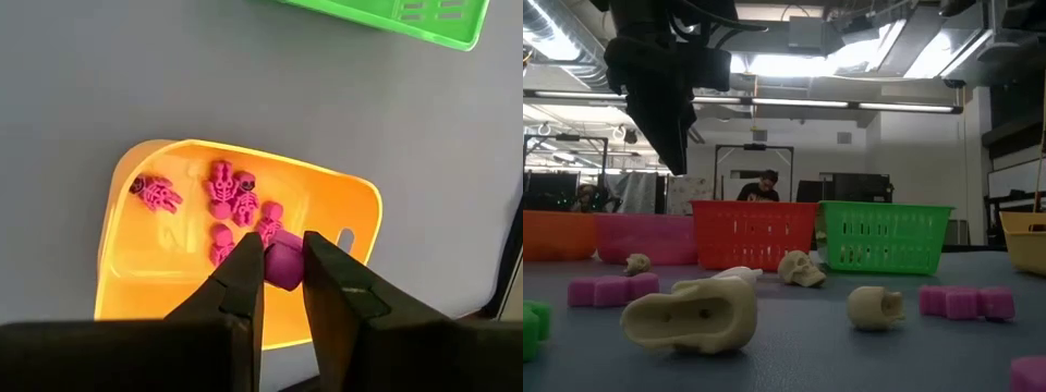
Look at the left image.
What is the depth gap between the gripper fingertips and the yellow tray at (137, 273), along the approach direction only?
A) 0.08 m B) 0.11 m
A
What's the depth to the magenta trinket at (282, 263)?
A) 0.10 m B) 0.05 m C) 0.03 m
A
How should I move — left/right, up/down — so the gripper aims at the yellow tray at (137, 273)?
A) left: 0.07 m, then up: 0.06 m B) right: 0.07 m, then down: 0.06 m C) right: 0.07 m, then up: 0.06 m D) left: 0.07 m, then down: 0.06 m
D
